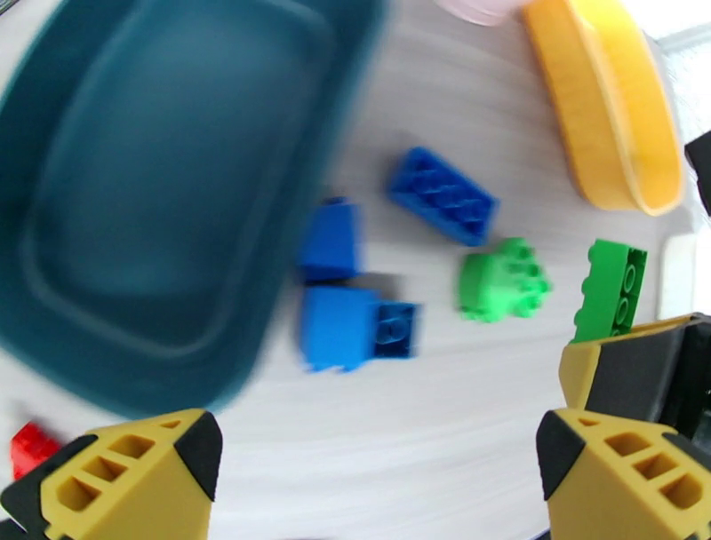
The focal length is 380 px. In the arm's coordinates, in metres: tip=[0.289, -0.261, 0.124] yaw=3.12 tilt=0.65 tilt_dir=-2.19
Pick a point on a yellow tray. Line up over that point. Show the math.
Yellow tray: pixel (613, 154)
Spot straight below the gripper: (285, 359)
Gap right in the picture ≈ 0.219 m
Gap up in the picture ≈ 0.137 m
Picture right, in the arm's axes = (cos(yaw), sin(yaw)) = (cos(3.12), sin(3.12)) = (-1.000, 0.022)
Picture up, in the arm's axes = (-sin(yaw), cos(yaw)) = (-0.022, -1.000)
Move = gap right × picture right + gap up × picture up = 0.219 × (-1.000, 0.022) + 0.137 × (-0.022, -1.000) = (-0.222, -0.132) m
New position = tip + move = (0.289, -0.261) + (-0.222, -0.132) = (0.067, -0.393) m
Distance to move = √((-0.222)² + (-0.132)²) = 0.258 m
Lined up to begin with (within 0.02 m)? 0.258 ≥ 0.02, so no
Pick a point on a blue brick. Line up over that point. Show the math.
Blue brick: pixel (427, 186)
Spot straight below the gripper: (285, 359)
Gap right in the picture ≈ 0.076 m
Gap up in the picture ≈ 0.098 m
Picture right, in the arm's axes = (cos(yaw), sin(yaw)) = (cos(3.12), sin(3.12)) = (-1.000, 0.022)
Picture up, in the arm's axes = (-sin(yaw), cos(yaw)) = (-0.022, -1.000)
Move = gap right × picture right + gap up × picture up = 0.076 × (-1.000, 0.022) + 0.098 × (-0.022, -1.000) = (-0.078, -0.096) m
New position = tip + move = (0.289, -0.261) + (-0.078, -0.096) = (0.211, -0.357) m
Distance to move = √((-0.078)² + (-0.096)²) = 0.124 m
Lined up to begin with (within 0.02 m)? 0.124 ≥ 0.02, so no
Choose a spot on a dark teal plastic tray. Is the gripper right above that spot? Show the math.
Dark teal plastic tray: pixel (171, 128)
Spot straight below the gripper: (285, 359)
Gap right in the picture ≈ -0.069 m
Gap up in the picture ≈ 0.123 m
Picture right, in the arm's axes = (cos(yaw), sin(yaw)) = (cos(3.12), sin(3.12)) = (-1.000, 0.022)
Picture up, in the arm's axes = (-sin(yaw), cos(yaw)) = (-0.022, -1.000)
Move = gap right × picture right + gap up × picture up = -0.069 × (-1.000, 0.022) + 0.123 × (-0.022, -1.000) = (0.066, -0.125) m
New position = tip + move = (0.289, -0.261) + (0.066, -0.125) = (0.355, -0.386) m
Distance to move = √(0.066² + (-0.125)²) = 0.141 m
Lined up (within 0.02 m)? 0.141 ≥ 0.02, so no
